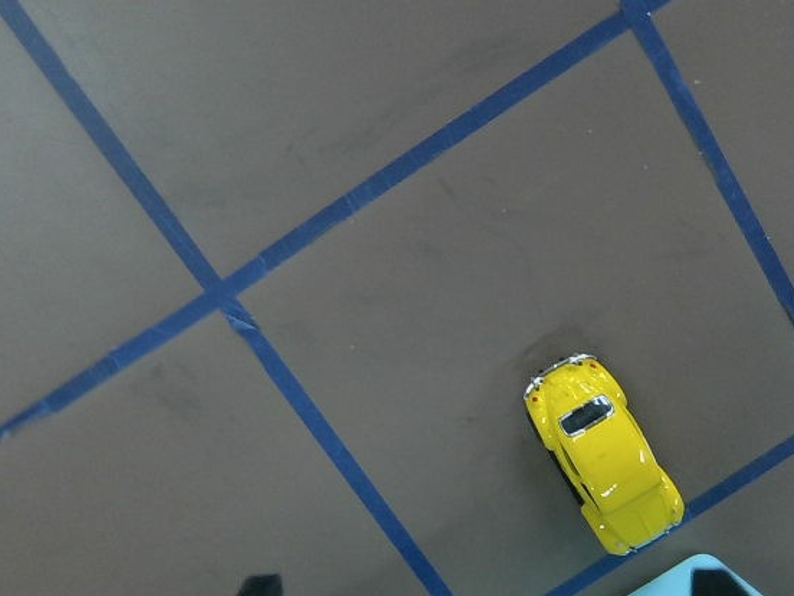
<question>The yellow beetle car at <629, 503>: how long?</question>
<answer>10.1 cm</answer>
